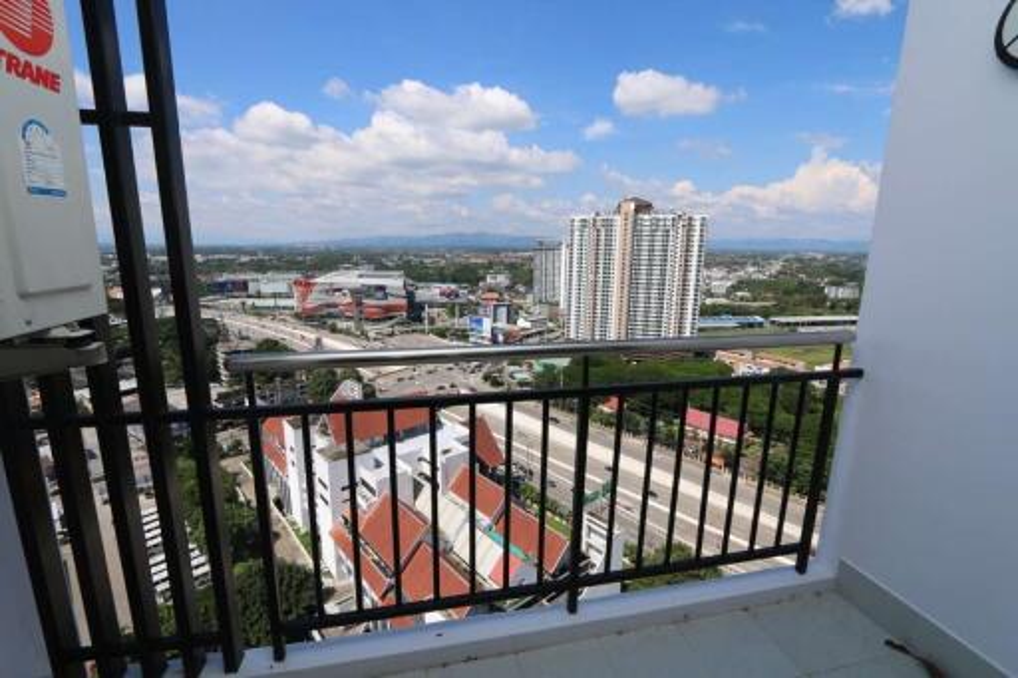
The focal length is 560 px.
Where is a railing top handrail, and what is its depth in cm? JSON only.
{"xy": [517, 348], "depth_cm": 212.4}
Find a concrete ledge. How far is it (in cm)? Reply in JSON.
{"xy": [529, 629], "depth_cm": 229.9}
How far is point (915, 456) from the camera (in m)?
2.288
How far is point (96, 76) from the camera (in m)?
1.928
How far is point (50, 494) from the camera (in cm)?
209.3
